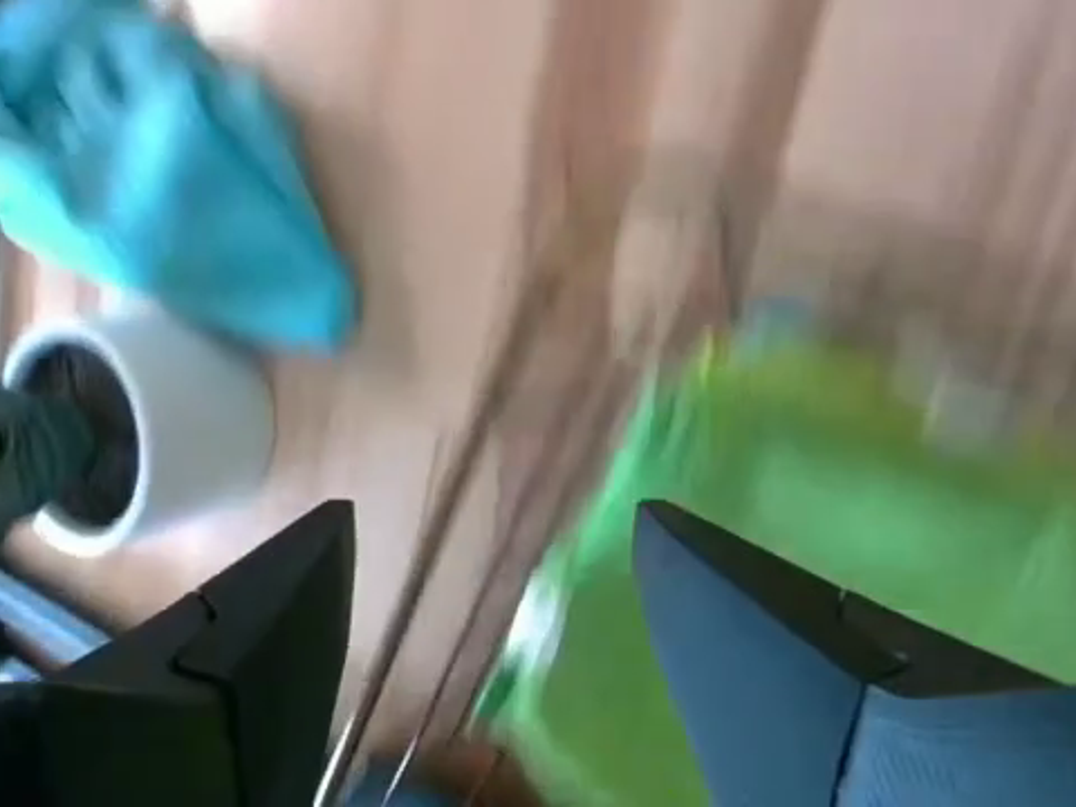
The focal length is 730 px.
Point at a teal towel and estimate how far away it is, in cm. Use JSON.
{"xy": [117, 135], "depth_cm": 30.2}
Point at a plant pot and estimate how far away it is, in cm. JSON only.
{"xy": [169, 391], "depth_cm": 29.2}
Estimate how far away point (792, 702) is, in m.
0.068
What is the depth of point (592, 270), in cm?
25.9
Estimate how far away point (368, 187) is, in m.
0.297
